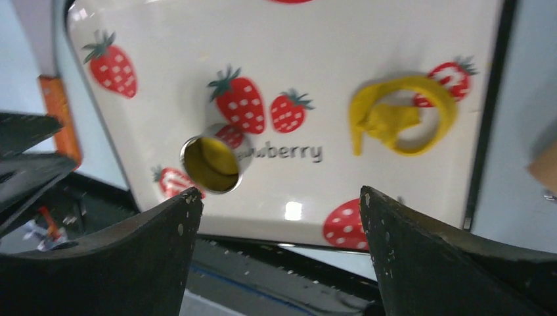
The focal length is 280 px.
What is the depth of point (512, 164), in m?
0.216
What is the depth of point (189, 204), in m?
0.128
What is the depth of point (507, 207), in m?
0.232
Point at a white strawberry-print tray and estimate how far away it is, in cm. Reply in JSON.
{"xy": [260, 65], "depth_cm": 23.7}
